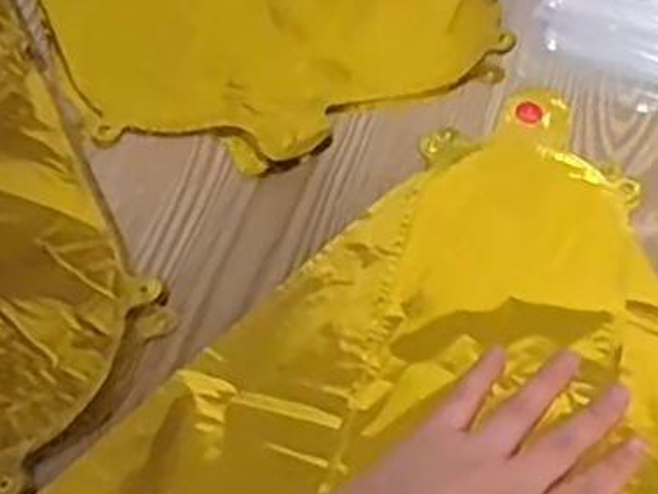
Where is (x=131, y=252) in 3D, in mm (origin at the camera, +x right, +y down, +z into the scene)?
(-100, 2, 521)

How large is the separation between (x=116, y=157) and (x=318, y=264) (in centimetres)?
13.4

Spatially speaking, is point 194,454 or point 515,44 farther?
point 515,44

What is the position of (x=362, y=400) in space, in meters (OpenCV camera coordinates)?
(0.017, 0.072, 0.473)

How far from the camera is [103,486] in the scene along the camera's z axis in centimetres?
46.3

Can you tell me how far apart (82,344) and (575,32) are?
1.093 ft

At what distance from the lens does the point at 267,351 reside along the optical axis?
48.8 centimetres

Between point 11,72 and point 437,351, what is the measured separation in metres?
0.296

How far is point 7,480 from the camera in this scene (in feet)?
1.516

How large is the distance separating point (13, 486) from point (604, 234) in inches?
12.14

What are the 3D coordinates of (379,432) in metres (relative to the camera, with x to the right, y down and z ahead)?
(0.025, 0.086, 0.467)

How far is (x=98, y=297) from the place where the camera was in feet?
1.657

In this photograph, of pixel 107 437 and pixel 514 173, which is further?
pixel 514 173

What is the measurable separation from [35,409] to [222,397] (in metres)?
0.084

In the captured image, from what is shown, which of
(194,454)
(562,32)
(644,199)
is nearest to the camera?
(194,454)

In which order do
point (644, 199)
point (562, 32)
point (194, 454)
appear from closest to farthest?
point (194, 454), point (644, 199), point (562, 32)

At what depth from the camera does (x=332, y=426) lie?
46.9 cm

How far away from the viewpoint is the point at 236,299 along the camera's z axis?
0.505m

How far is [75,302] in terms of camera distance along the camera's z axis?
0.505m

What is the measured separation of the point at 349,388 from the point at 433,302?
60 millimetres

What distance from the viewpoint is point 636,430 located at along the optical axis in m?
0.456

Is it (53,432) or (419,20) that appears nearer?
(53,432)

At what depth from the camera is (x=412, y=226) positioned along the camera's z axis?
0.514 meters
